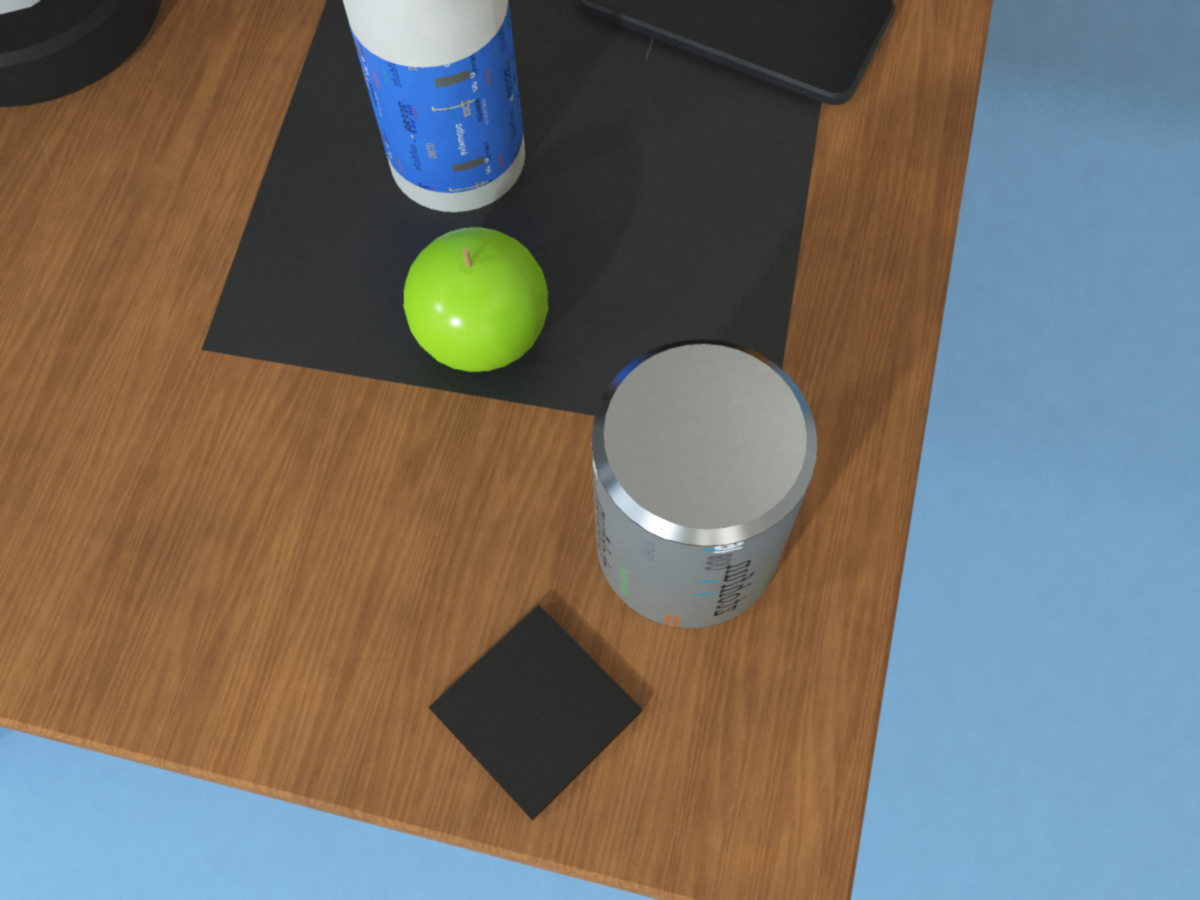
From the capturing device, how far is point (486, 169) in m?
0.54

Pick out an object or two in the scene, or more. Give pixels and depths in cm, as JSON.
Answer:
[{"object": "can", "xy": [698, 479], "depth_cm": 38.9}]

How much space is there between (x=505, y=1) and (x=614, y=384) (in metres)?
0.17

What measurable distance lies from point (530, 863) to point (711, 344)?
208 millimetres

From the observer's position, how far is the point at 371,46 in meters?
0.47

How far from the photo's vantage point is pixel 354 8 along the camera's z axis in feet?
1.51

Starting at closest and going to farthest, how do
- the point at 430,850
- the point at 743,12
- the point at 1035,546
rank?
1. the point at 743,12
2. the point at 430,850
3. the point at 1035,546

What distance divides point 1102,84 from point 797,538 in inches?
41.53

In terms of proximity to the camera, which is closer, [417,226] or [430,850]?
[417,226]

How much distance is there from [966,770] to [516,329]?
0.73m

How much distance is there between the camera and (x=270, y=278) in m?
0.55

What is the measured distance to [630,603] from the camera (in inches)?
18.74

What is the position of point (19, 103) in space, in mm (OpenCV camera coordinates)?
(-278, -166, 583)

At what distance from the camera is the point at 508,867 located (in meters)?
1.02

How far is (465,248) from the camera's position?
476 mm

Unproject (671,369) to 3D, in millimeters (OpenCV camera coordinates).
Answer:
(24, -27, 405)

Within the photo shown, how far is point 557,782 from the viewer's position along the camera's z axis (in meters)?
0.46

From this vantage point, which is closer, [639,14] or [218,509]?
[218,509]
